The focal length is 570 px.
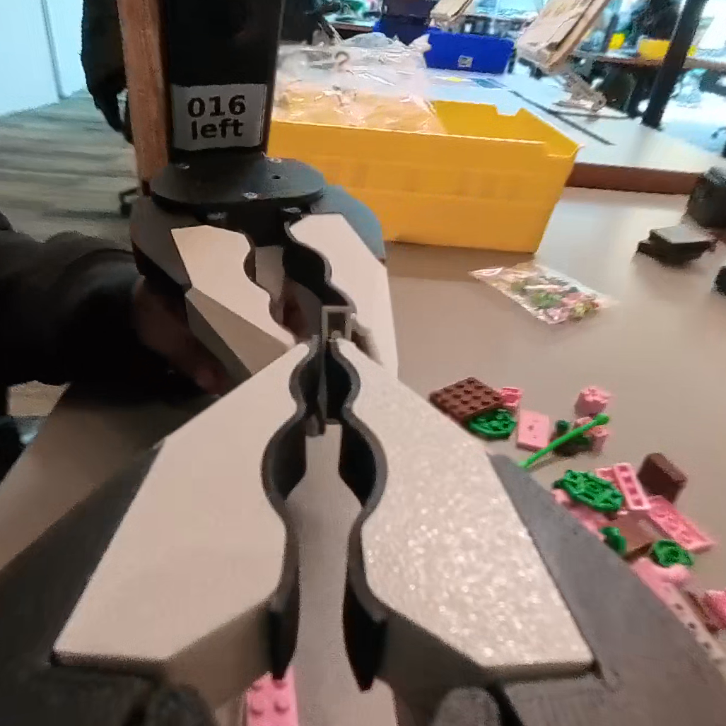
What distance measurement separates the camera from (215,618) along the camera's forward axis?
65mm

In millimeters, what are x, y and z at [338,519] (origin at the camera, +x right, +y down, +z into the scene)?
(-13, 73, 254)

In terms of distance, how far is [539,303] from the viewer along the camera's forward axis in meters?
0.465

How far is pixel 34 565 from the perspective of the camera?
7.0 cm

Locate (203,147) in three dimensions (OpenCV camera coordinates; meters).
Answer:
(-0.071, -0.092, 0.250)

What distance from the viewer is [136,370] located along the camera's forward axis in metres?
0.324

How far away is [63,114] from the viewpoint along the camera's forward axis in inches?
168.31

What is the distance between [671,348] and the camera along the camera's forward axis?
0.433 meters

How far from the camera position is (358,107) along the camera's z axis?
0.632 metres

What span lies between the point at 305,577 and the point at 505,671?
0.577ft

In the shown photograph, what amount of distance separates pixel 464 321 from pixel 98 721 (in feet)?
1.321

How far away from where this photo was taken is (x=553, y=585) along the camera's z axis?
0.239 feet

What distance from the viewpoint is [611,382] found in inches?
15.16

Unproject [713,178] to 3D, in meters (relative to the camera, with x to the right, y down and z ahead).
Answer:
(0.402, -0.209, 0.708)
